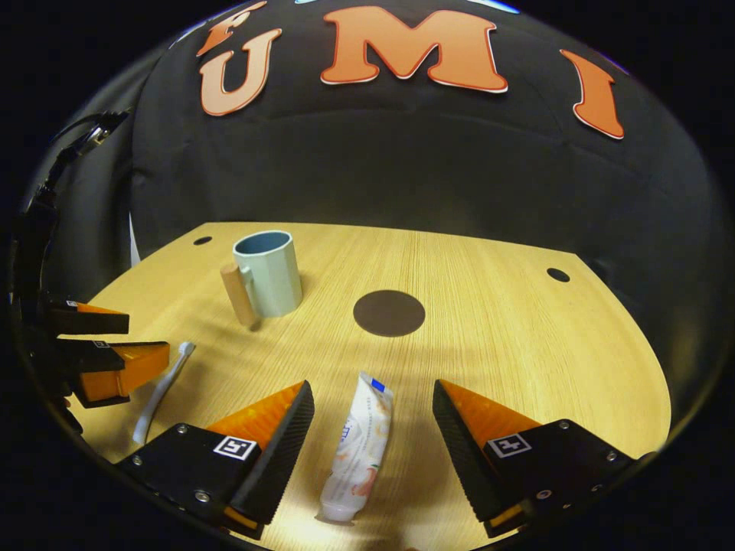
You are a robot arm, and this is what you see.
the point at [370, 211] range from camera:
0.531 m
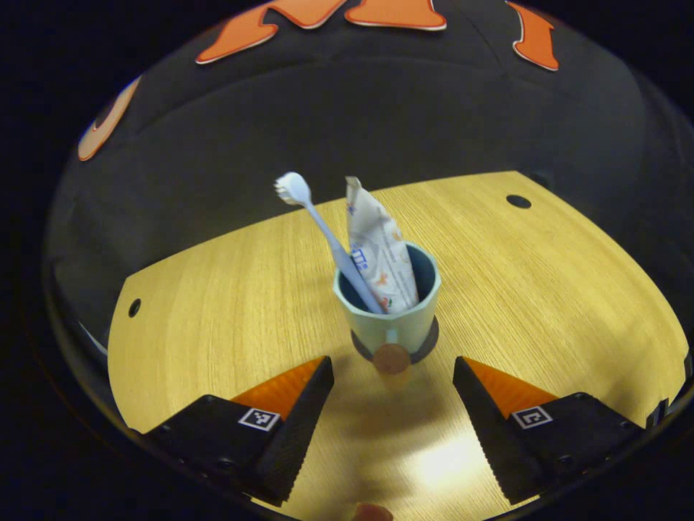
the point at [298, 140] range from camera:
0.346 m
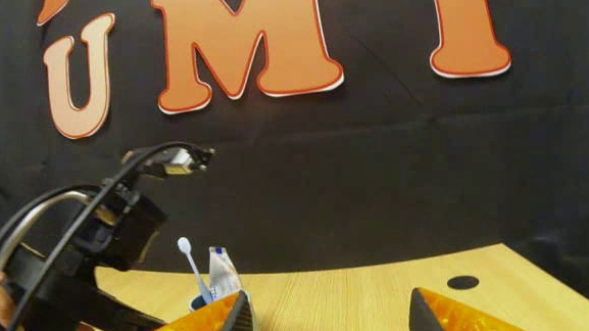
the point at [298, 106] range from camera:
0.532 m
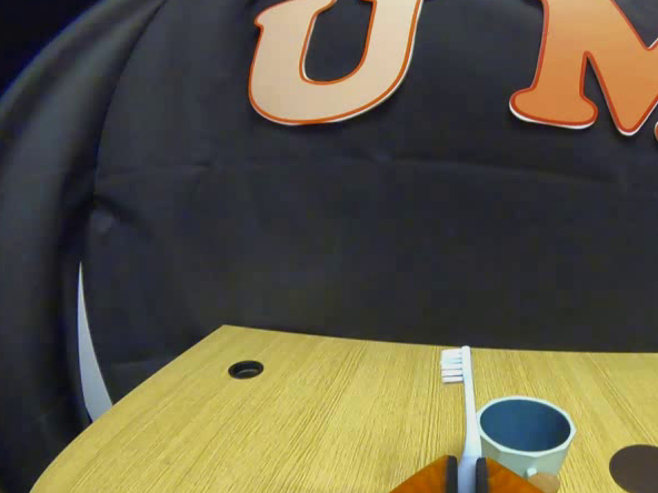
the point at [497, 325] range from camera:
0.497 m
